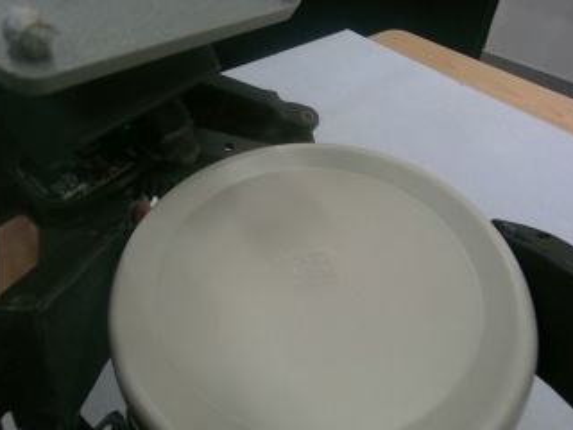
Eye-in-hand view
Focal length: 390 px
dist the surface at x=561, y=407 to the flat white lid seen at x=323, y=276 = 21.6 cm
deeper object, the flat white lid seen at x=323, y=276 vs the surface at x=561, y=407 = the surface at x=561, y=407
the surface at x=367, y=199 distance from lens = 8.7 cm
